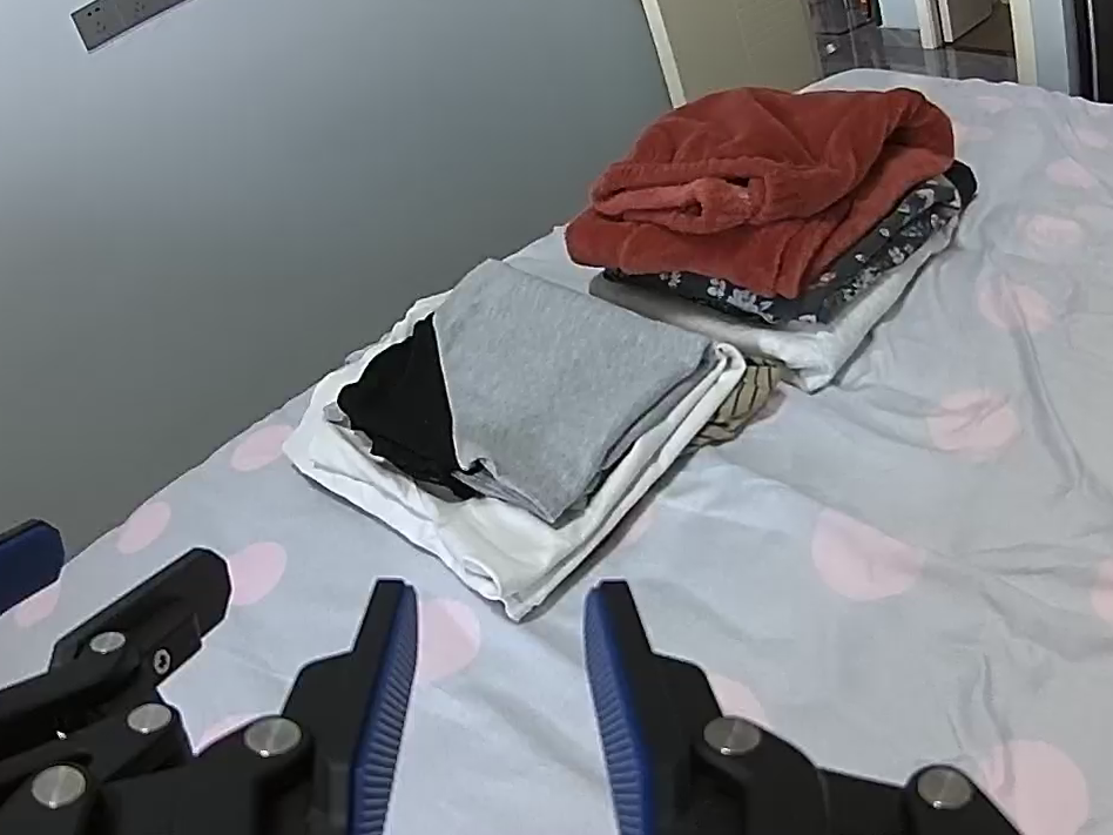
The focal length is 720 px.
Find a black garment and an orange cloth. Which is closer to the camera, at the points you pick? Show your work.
Black garment: pixel (395, 404), depth ≈ 56.5 cm
Orange cloth: pixel (747, 187), depth ≈ 50.3 cm
Compare the depths: 50.3 < 56.5
Closer: orange cloth
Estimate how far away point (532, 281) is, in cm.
60.4
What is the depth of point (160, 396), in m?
1.47
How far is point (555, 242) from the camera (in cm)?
86.7
